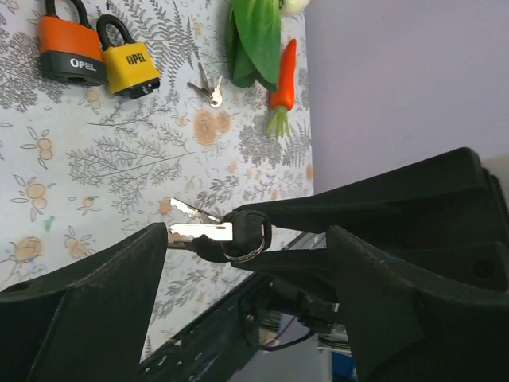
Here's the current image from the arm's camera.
Question: Seen from the camera, does reaching the yellow padlock from its right put the hand between the carrot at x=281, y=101 and the yellow padlock?
Answer: yes

Question: A list sorted from nearest to farthest from the camera puts the yellow padlock before the carrot. Is that order wrong or correct?
Answer: correct

Question: Sweeping your eyes across this photo in one direction, from which side, left or right, should you start so that the carrot is seen before the yellow padlock?
Answer: right

Question: If depth keying removed only the more distant of the yellow padlock and the carrot, would the carrot stay in the picture?
Answer: no

